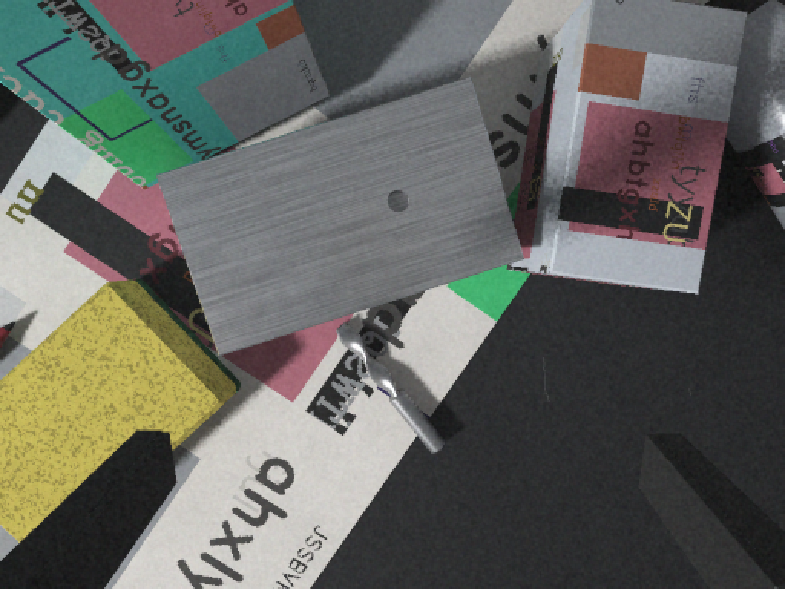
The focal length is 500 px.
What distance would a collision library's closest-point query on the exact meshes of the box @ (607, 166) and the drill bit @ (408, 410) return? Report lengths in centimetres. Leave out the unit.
7.1
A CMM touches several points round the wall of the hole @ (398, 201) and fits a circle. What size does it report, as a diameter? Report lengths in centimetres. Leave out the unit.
0.8
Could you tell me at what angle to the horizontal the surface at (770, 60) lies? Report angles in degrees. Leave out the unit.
39
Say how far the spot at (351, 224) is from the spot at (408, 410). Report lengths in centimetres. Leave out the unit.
9.3
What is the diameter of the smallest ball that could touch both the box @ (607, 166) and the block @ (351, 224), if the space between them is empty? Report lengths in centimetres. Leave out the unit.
0.7
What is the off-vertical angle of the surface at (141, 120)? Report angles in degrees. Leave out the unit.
20
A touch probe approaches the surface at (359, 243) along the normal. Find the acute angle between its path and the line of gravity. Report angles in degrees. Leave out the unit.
0
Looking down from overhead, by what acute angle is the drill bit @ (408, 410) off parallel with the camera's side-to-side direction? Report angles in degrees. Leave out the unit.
52
